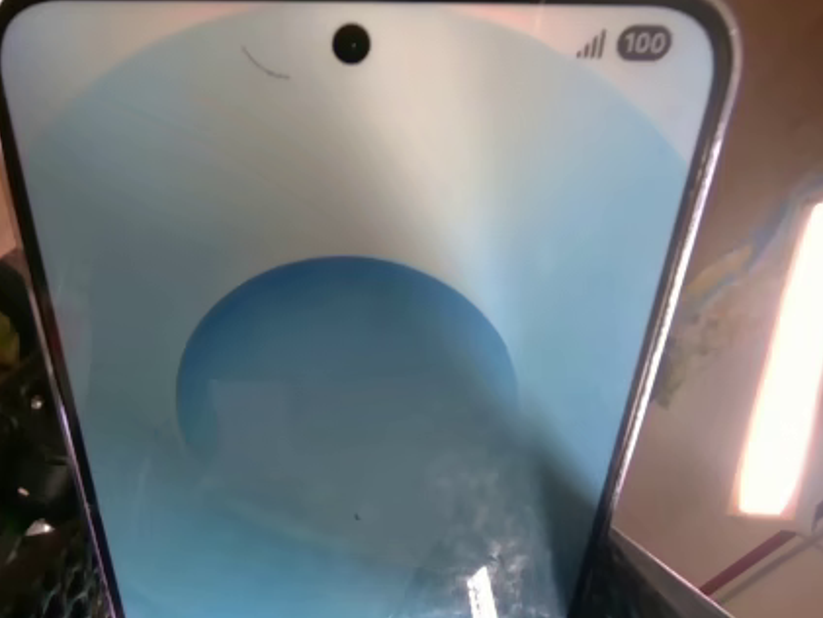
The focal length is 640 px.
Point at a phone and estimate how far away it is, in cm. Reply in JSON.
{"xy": [356, 178], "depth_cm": 6.3}
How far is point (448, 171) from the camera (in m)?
0.06
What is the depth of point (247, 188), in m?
0.06
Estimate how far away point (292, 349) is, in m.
0.07
